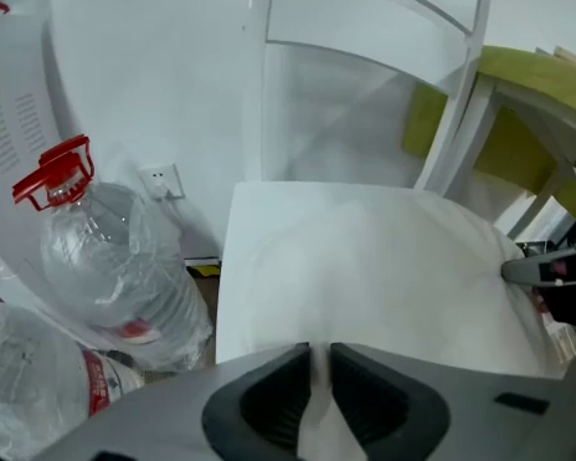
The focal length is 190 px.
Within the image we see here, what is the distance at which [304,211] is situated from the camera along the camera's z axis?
238 millimetres

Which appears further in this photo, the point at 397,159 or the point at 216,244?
the point at 216,244

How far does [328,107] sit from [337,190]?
0.21 metres

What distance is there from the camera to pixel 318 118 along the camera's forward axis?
370 millimetres

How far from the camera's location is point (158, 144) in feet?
1.20

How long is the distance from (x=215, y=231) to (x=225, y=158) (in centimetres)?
22.4

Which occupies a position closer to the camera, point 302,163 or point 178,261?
point 178,261

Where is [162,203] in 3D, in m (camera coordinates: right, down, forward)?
(-0.330, -0.075, 0.459)

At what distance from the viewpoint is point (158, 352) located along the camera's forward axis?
1.099 feet

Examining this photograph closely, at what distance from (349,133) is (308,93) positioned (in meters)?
0.13

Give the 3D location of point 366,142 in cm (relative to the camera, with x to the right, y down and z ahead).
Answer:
(18.2, -21.7, 40.6)

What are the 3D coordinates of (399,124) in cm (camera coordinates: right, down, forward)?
(25.5, -26.2, 37.3)

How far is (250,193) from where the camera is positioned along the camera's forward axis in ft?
0.86

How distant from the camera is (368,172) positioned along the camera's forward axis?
0.46m

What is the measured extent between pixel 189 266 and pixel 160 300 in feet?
1.08

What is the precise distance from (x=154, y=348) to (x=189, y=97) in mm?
508

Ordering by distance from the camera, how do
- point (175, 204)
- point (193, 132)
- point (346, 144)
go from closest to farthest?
point (193, 132), point (346, 144), point (175, 204)

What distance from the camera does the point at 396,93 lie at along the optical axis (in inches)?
12.85

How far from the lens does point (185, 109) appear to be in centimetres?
33.1

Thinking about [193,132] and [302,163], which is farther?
[302,163]

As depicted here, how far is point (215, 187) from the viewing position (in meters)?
0.46

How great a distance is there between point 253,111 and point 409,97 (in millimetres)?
363

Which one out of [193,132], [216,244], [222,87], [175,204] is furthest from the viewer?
[216,244]
